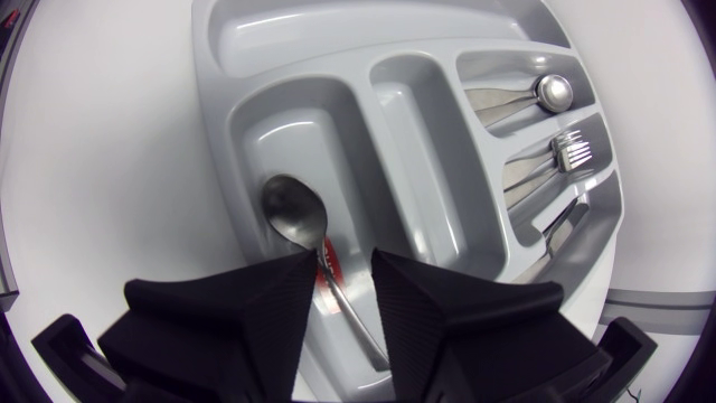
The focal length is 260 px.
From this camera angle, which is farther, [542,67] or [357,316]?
[542,67]

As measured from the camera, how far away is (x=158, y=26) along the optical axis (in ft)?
0.40

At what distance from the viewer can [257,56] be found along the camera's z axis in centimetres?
13.6

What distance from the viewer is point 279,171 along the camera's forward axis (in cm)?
13.0

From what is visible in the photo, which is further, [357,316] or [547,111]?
[547,111]

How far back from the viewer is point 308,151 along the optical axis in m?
0.14

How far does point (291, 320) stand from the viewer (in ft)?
0.24

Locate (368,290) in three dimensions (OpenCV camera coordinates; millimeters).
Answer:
(12, 57, 133)

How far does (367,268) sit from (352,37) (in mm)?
150

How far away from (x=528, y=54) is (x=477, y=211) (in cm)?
13.6

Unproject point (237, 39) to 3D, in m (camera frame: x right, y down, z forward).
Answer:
(-0.071, -0.096, 0.133)

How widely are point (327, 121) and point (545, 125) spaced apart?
18.6 cm

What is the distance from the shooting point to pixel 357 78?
0.11 meters

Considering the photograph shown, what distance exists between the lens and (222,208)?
12.4cm

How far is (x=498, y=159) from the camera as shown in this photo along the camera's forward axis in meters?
0.12

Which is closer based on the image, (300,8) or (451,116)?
(451,116)

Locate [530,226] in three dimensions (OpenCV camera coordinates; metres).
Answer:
(0.124, 0.026, 0.138)

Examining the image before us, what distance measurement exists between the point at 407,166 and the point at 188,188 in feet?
0.41

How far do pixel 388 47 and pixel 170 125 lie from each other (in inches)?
5.09

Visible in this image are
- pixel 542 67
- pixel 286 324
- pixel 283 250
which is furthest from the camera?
pixel 542 67

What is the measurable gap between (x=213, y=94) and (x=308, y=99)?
47 mm

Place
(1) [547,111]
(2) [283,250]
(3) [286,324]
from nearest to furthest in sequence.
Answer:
(3) [286,324]
(2) [283,250]
(1) [547,111]

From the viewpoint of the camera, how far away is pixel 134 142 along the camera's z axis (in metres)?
0.11
